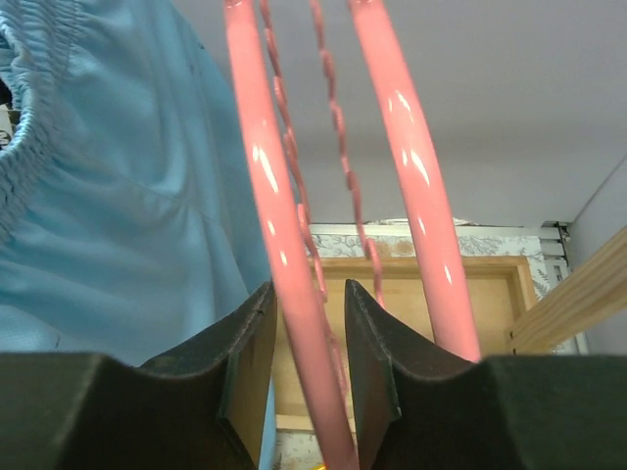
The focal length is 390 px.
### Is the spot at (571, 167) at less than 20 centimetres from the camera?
No

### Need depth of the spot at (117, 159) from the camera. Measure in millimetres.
~263 millimetres

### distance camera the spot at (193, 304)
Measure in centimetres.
~35.9 centimetres

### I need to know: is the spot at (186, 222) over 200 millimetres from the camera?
Yes

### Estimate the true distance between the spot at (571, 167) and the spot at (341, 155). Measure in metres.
~0.318 metres

